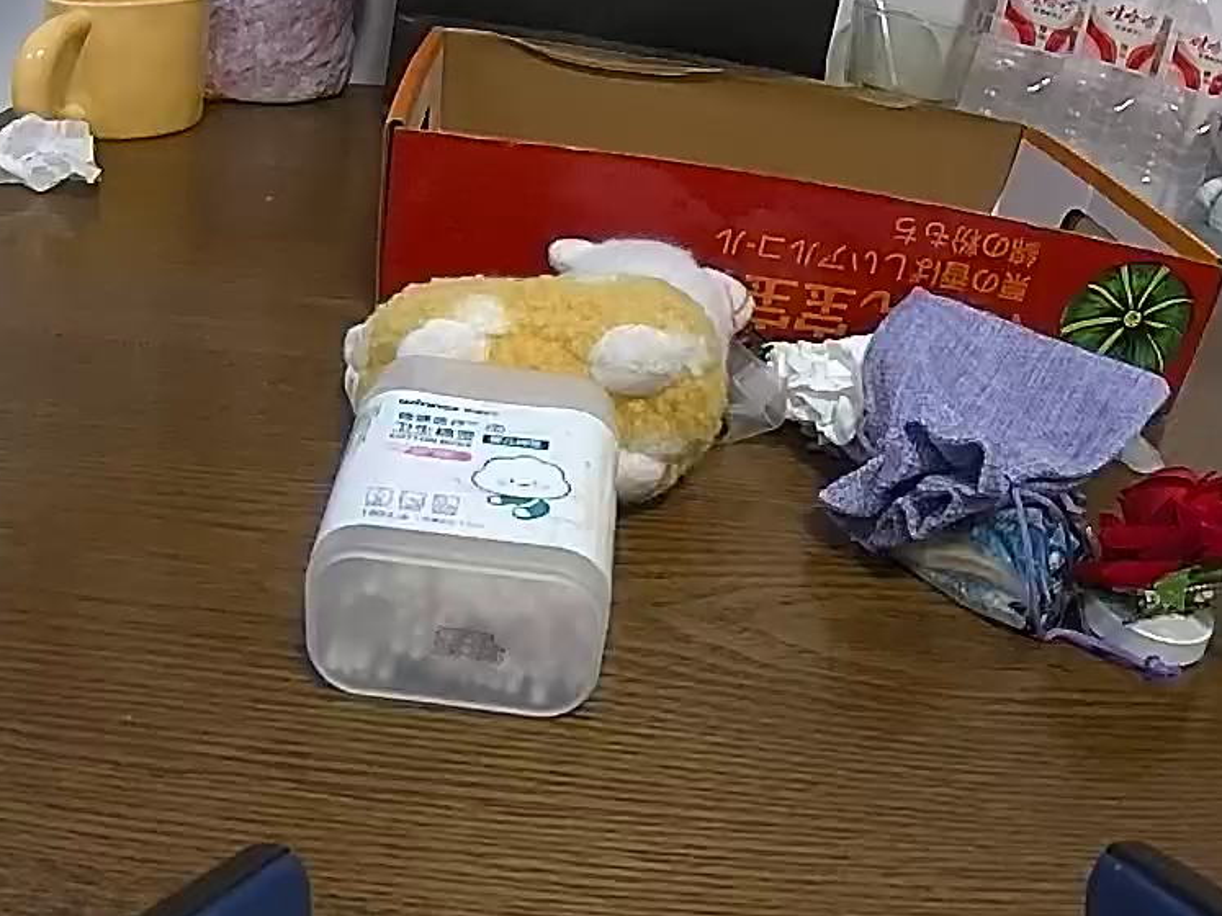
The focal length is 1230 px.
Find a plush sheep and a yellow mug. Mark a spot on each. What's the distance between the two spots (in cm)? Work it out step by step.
Plush sheep: pixel (628, 316), depth ≈ 32.2 cm
Yellow mug: pixel (112, 58), depth ≈ 55.3 cm
Difference across the image ≈ 35.1 cm
Depth difference = 55.3 - 32.2 = 23.1 cm
Straight-line distance = sqrt(difference across the image^2 + depth difference^2) = sqrt(35.1^2 + 23.1^2) = 42.0 cm
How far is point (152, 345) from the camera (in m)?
0.385
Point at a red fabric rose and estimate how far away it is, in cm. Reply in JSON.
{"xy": [1183, 516], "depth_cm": 31.9}
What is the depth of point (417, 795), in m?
0.239
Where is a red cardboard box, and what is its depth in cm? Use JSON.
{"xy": [838, 198], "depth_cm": 41.9}
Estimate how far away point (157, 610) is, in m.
0.271
